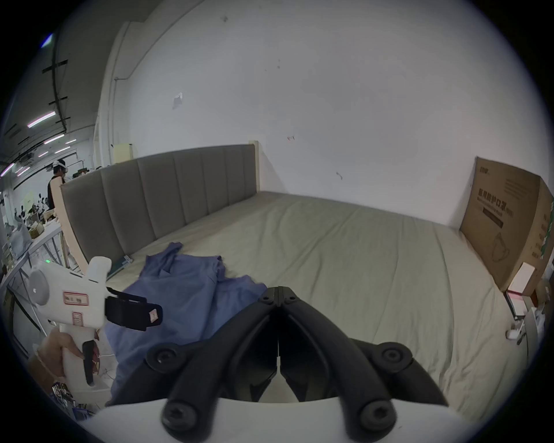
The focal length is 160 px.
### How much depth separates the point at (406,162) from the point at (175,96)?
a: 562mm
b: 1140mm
a

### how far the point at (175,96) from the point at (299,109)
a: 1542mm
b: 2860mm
a

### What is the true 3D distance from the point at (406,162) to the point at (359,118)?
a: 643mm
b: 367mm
b

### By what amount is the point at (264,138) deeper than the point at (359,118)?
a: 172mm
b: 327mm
b

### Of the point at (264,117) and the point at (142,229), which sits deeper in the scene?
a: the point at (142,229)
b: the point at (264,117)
b

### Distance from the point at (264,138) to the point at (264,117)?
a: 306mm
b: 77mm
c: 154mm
c

